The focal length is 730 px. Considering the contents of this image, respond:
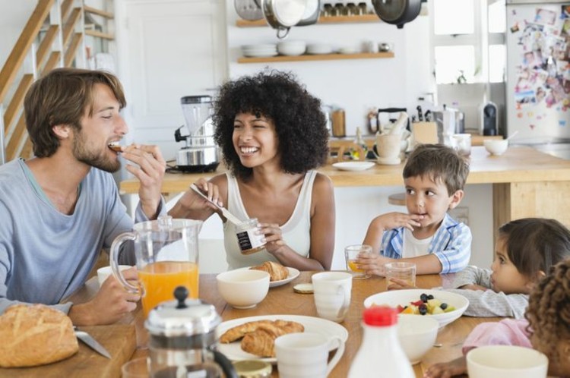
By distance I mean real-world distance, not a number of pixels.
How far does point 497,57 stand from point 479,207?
111 inches

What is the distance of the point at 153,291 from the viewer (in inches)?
57.7

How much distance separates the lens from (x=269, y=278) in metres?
1.74

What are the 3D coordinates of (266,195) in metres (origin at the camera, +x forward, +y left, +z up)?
(2.58, 0.07, -0.02)

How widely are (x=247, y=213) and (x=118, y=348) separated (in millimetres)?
1227

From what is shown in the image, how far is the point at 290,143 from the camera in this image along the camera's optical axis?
2.57 meters

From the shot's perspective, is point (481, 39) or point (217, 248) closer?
point (217, 248)

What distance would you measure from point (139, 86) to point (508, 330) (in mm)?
5633

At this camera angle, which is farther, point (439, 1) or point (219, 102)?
point (439, 1)

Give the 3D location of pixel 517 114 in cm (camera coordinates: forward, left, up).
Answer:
(614, -195, 63)

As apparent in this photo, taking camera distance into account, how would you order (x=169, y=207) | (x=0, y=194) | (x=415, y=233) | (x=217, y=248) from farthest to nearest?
(x=169, y=207)
(x=217, y=248)
(x=415, y=233)
(x=0, y=194)

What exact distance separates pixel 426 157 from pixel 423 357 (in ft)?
3.62

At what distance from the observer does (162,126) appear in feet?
21.5

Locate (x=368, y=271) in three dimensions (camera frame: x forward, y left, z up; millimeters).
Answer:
(1945, -223, -219)

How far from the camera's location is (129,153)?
2.13 meters

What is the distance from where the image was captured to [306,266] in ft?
7.71

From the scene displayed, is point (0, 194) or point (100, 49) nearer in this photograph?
point (0, 194)

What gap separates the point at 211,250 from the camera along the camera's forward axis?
3.09 m

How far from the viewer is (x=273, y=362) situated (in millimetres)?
1285

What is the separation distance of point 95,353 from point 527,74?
548 cm

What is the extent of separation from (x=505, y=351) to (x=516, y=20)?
5.45 metres

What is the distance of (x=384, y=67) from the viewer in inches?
253

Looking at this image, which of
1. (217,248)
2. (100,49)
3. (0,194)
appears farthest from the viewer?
(100,49)
